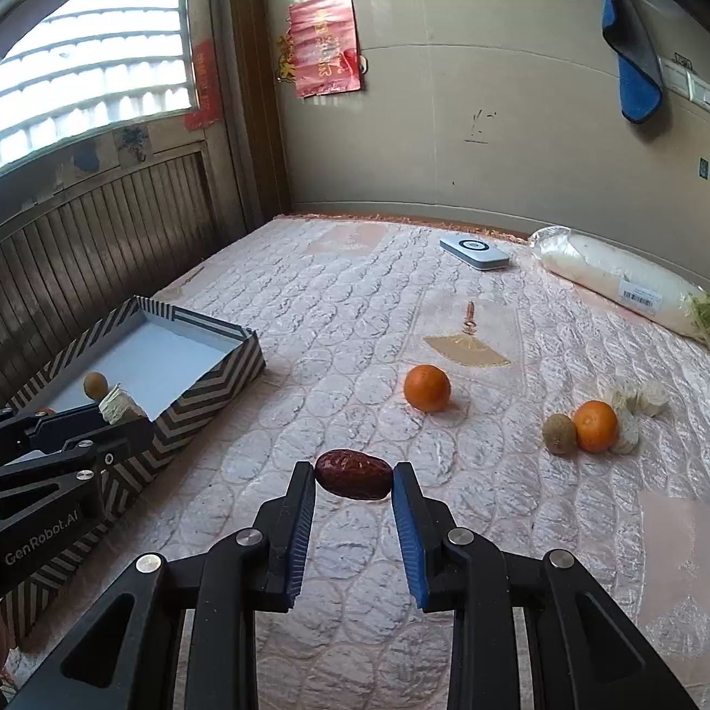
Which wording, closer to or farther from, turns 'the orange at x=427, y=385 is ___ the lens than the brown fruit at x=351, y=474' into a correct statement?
Farther from
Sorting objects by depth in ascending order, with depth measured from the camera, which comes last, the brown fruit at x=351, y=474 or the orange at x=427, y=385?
The orange
